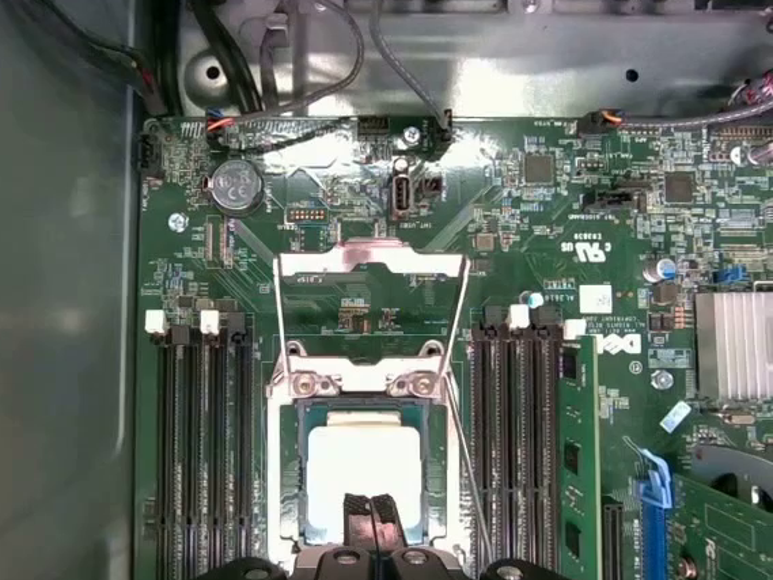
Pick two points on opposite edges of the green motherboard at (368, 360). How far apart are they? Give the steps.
True size ≈ 22.7 cm
Opposite edges: (137, 357), (702, 365)
Apparent size = sqrt((702 - 137)^2 + (365 - 357)^2) = 565 px
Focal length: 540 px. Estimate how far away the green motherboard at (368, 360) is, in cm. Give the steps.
Depth = focal length * true size / apparent size = 540 * 22.7 / 565 = 21.7 cm
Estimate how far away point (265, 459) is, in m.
0.211
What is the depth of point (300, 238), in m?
0.218
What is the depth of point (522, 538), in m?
0.209
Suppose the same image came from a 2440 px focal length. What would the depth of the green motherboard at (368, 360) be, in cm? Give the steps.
Depth = focal length * true size / apparent size = 2440 * 22.7 / 565 = 98.0 cm
